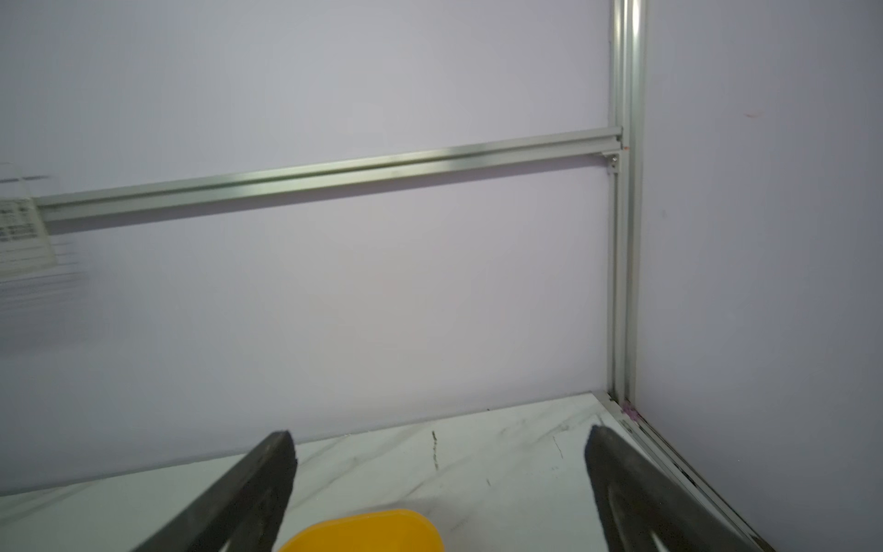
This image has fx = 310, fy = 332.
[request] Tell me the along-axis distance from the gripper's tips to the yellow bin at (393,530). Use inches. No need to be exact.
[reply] 4
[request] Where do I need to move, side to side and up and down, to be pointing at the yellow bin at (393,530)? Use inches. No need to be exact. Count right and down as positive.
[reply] (-2, +10)
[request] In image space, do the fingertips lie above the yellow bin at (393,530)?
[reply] yes
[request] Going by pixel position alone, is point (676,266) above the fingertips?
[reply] yes
